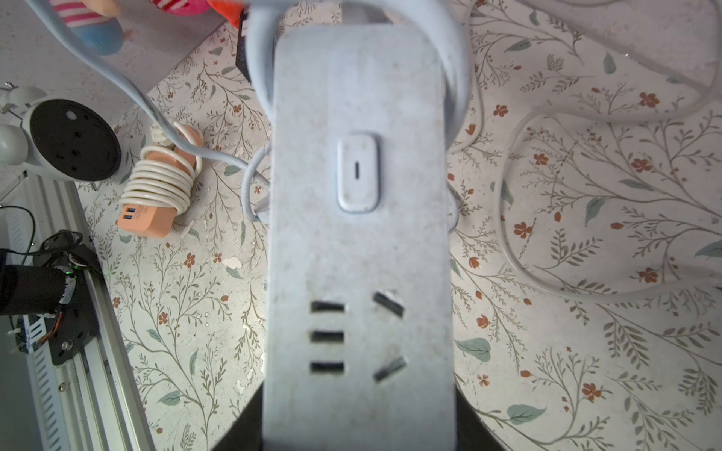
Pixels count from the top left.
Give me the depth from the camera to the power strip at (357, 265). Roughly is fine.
0.06 metres.
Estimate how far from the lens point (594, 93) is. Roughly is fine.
0.29 metres.
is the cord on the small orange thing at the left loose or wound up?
it's wound up around the orange body.
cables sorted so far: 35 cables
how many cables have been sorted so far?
35 cables
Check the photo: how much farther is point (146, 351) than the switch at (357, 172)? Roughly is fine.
0.27 metres.
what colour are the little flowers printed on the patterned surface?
reddish orange
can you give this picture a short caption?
white power strip held over a floral surface
